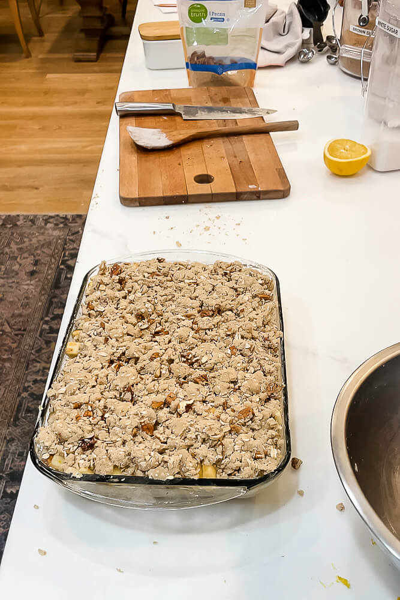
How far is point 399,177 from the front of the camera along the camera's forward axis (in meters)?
1.04

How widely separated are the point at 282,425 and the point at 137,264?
33cm

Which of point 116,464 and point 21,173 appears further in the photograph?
point 21,173

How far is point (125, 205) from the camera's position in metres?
0.98

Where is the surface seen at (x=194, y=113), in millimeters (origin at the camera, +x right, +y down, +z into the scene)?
(-12, -423, 1157)

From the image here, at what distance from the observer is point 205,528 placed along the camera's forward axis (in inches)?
20.6

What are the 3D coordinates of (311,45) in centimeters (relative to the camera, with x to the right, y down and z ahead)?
(32, -74, 148)

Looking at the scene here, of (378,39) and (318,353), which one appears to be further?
(378,39)

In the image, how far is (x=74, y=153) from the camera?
2549 millimetres

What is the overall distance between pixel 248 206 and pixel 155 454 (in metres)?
0.60

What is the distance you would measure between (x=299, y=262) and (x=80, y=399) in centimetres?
46

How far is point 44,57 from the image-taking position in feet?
11.6

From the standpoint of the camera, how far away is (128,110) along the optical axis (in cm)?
118

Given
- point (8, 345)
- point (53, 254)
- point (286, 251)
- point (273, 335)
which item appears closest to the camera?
point (273, 335)

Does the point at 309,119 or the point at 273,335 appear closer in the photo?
the point at 273,335

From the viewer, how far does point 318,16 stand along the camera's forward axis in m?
1.43

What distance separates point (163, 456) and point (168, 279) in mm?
283

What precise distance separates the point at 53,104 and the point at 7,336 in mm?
1842

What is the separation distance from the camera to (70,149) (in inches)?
102

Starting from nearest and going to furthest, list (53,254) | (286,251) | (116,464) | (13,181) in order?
(116,464) → (286,251) → (53,254) → (13,181)

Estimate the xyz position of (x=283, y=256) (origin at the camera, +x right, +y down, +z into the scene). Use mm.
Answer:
(144, -75, 875)

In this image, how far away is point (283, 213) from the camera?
96 cm

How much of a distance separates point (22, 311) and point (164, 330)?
1.22m
